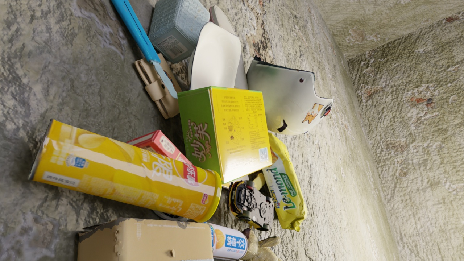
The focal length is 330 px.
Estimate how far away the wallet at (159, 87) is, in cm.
60.6
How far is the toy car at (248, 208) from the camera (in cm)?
63.2
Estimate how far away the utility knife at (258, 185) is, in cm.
69.7
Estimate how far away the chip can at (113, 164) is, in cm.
40.2
